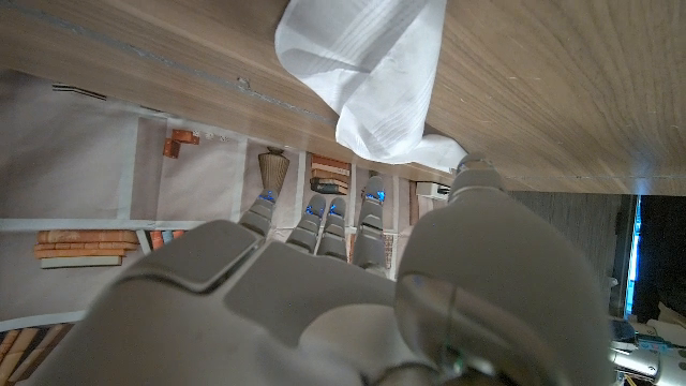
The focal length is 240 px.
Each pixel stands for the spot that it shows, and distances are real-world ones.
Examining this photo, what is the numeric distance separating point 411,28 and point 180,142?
502 millimetres

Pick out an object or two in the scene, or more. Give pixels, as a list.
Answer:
- gathered napkin (369, 79)

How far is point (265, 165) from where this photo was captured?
57.5 centimetres

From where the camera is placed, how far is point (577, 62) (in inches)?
6.72

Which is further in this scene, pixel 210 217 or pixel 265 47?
pixel 210 217

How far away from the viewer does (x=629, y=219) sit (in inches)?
51.30

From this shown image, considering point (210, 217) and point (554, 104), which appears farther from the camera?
point (210, 217)

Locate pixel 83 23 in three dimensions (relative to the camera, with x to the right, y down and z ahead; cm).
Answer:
(-24.0, -15.0, 21.7)

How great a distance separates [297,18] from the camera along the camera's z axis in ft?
0.558

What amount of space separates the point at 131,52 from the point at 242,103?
126 mm

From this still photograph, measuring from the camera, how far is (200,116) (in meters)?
0.455

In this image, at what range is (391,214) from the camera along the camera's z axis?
801mm

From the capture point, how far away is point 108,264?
0.444 metres

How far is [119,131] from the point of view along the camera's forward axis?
43.8cm

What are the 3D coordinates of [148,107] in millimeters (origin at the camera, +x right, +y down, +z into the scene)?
(-375, -163, 450)

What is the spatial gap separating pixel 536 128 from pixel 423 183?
0.573m

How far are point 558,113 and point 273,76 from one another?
30.1cm
